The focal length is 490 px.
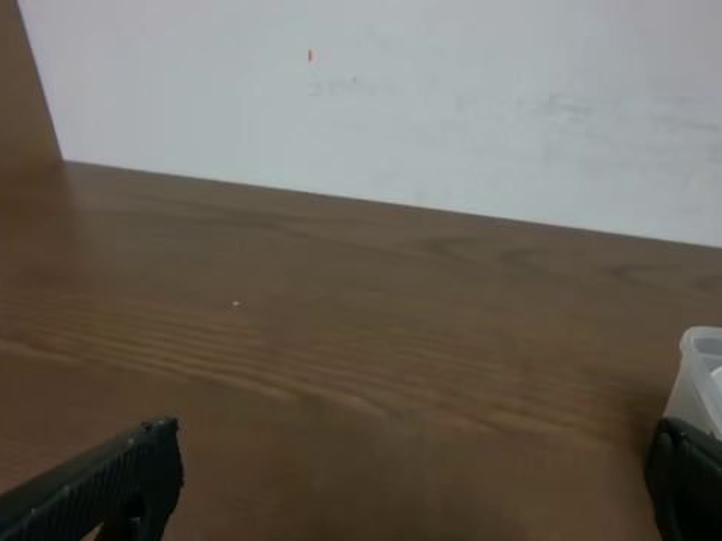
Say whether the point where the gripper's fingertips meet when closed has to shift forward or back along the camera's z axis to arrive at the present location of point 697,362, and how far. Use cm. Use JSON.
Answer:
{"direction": "forward", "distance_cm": 13.2}

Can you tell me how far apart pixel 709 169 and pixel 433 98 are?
313 mm

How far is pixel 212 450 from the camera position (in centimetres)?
29.9

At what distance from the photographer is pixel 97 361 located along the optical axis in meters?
0.363

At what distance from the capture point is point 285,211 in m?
0.588

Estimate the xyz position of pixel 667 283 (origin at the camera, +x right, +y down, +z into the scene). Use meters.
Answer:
(0.316, 0.013, 0.474)

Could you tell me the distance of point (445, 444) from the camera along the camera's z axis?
303 mm

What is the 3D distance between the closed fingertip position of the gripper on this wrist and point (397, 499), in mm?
200

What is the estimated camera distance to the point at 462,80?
51.9 cm

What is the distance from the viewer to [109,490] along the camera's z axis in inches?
3.13

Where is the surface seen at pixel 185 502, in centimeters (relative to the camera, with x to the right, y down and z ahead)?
(-9.3, 12.4, 27.0)

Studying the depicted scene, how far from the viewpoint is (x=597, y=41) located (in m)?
0.467

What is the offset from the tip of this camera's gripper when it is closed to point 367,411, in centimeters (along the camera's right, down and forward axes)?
(-0.4, 5.9, 23.1)

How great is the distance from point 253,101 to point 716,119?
0.513 metres

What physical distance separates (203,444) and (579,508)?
0.223 meters

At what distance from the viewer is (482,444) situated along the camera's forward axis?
303mm

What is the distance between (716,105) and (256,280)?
494mm

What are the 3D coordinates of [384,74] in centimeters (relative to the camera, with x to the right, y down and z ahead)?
(2.7, -21.5, 53.8)

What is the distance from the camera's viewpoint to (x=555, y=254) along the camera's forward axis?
519mm

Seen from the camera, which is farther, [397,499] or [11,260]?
[11,260]

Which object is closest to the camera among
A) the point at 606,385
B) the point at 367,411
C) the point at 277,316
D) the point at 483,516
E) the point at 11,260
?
the point at 483,516

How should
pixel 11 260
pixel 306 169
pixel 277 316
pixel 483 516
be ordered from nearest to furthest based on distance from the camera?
pixel 483 516 → pixel 277 316 → pixel 11 260 → pixel 306 169

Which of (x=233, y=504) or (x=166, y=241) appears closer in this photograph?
(x=233, y=504)

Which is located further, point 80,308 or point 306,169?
point 306,169

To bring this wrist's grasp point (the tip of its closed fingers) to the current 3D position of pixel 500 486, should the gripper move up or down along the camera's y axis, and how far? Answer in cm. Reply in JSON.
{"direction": "down", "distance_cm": 9.2}

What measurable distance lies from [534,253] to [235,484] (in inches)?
14.86

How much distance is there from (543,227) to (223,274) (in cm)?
36.7
